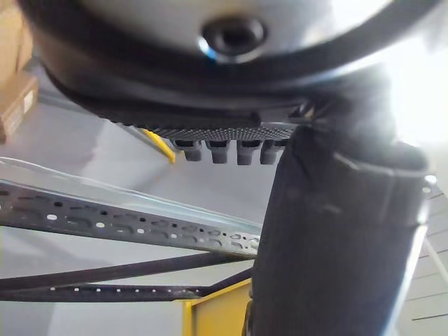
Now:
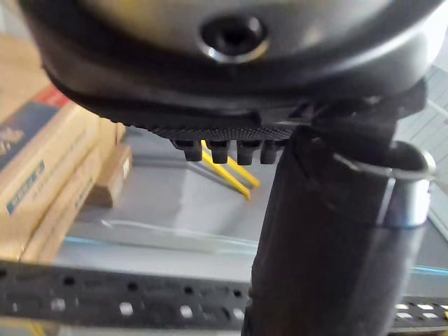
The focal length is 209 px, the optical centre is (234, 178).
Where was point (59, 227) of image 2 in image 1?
out of view
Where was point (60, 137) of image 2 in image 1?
out of view
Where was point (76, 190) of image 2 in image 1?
out of view
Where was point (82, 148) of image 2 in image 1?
out of view
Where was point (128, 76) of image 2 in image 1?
on the gripper
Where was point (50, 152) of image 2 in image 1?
out of view
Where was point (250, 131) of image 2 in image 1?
on the gripper
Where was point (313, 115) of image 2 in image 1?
on the gripper
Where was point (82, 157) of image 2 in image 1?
out of view
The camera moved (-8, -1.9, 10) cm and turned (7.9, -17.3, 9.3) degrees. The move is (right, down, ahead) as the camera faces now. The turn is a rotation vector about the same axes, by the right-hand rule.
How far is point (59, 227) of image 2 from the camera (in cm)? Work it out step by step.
Same point in image 1: out of view, so can't triangulate
Depth ≈ 52.7 cm
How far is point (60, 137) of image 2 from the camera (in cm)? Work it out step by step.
Same point in image 1: out of view, so can't triangulate
Depth ≈ 46.9 cm
